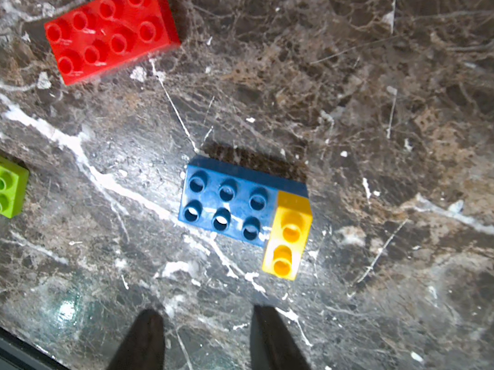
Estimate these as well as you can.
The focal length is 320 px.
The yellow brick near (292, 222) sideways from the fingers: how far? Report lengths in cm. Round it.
Right 4 centimeters.

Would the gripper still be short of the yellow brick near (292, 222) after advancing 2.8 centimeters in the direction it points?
Yes.

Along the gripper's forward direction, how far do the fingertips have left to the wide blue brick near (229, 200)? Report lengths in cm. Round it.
7 centimeters.

